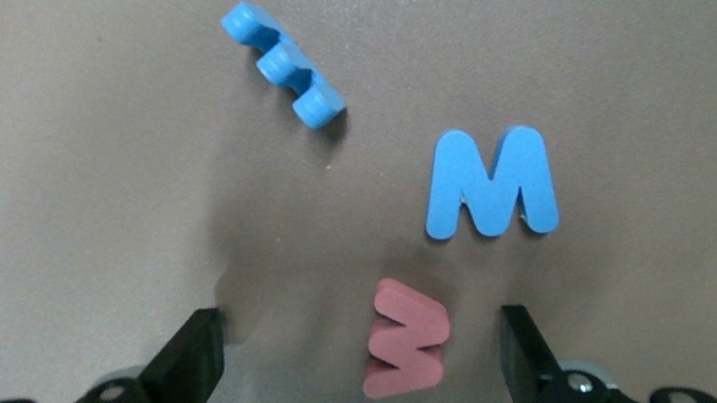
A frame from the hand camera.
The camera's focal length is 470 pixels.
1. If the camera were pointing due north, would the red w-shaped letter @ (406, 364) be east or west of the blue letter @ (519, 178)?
west
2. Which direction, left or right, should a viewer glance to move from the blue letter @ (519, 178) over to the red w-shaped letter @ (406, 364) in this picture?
left
